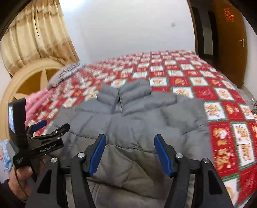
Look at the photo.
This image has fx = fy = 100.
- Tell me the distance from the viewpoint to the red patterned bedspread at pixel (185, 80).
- about 0.379 m
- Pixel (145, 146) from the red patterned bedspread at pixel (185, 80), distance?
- about 0.357 m
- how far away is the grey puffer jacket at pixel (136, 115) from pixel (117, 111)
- about 0.077 m
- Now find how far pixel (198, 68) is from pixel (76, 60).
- about 2.008 m
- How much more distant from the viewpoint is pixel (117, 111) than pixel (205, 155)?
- about 0.184 m
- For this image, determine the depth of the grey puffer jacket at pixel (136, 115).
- about 0.257 m
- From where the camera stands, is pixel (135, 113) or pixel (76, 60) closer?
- pixel (135, 113)
